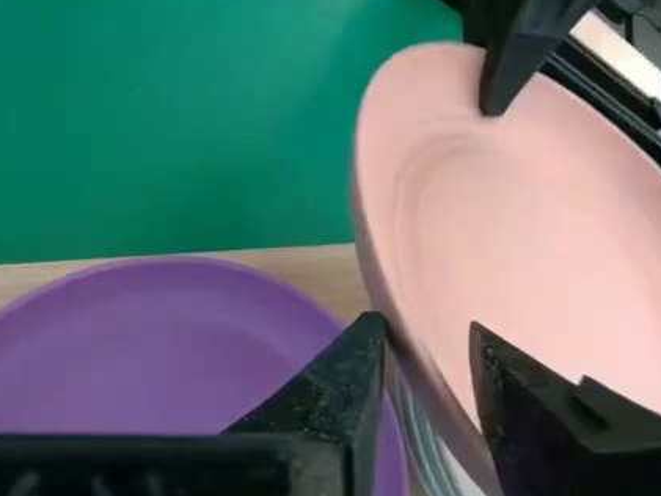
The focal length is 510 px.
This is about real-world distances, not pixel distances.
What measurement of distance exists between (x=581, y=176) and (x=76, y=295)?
20.5 cm

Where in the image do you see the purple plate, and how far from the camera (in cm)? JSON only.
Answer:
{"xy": [101, 368], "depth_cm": 22.1}

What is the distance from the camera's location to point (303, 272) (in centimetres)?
29.1

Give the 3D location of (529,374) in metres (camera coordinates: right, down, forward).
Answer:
(0.030, 0.019, 0.075)

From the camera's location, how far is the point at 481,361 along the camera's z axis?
9.3cm

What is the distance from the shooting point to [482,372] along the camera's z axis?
0.303 feet

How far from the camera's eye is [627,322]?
17.8 centimetres

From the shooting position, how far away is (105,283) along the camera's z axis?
0.196 metres

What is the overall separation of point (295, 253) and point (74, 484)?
25.4 cm

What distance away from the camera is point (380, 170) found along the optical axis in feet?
0.461

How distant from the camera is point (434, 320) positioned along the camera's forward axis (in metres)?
0.136

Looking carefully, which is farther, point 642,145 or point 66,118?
point 642,145

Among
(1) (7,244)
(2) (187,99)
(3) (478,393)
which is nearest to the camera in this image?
(3) (478,393)

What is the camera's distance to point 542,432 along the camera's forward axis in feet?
0.222

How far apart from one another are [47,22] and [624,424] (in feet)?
1.186

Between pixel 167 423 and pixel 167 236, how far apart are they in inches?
4.49

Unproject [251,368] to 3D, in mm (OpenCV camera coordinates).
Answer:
(-37, 58, 249)

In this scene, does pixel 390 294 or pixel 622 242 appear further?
pixel 622 242
